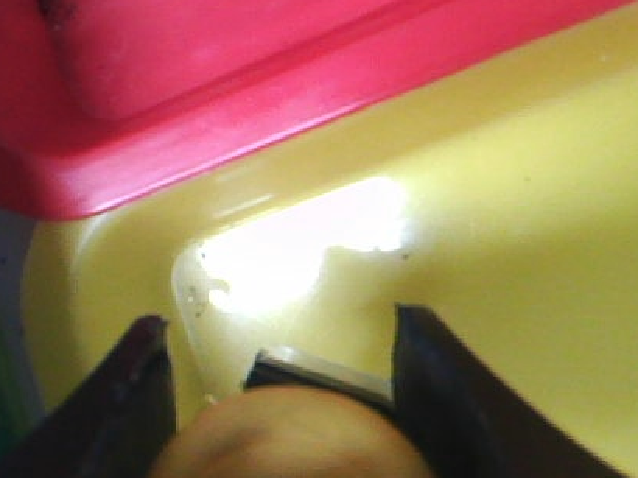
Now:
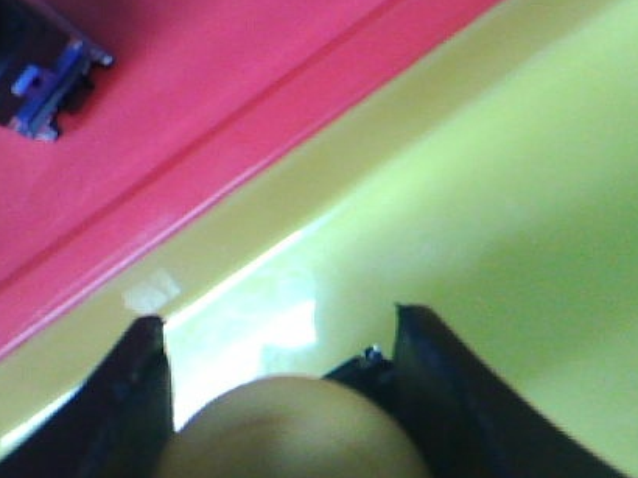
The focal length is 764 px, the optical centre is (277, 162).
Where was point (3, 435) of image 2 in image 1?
[261, 219]
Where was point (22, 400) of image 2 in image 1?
[301, 186]
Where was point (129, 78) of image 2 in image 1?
out of view
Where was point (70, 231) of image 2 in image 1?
[385, 8]
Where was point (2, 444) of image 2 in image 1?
[256, 229]
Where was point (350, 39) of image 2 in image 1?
out of view
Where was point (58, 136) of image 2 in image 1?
out of view
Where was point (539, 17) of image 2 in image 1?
out of view
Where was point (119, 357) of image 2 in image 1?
on the gripper
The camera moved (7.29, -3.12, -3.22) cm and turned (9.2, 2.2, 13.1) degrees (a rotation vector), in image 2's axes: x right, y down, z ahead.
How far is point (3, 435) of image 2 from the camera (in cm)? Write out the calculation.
Same point in image 1: (261, 219)
Lens distortion: small
With the camera's turn undone = (261, 219) rotated by (-9.2, -2.2, -13.1) degrees = (259, 350)
Shift in x = 259 − 3 = 256 px
Pixels from centre = 259 − 277 = -18 px
Depth = (focal length × move right − pixels from centre × move ahead) / shift = (764 × 7.29 − (-18) × (-3.22)) / 256 = (5569.56 − 57.96) / 256 = 5511.6 / 256 = 21.5 cm
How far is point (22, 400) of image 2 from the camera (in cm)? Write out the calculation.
Same point in image 1: (301, 186)
Lens distortion: small
With the camera's turn undone = (301, 186) rotated by (-9.2, -2.2, -13.1) degrees = (291, 307)
Shift in x = 291 − 22 = 269 px
Pixels from centre = 291 − 277 = 14 px
Depth = (focal length × move right − pixels from centre × move ahead) / shift = (764 × 7.29 − 14 × (-3.22)) / 269 = (5569.56 − (-45.08)) / 269 = 5614.64 / 269 = 20.9 cm
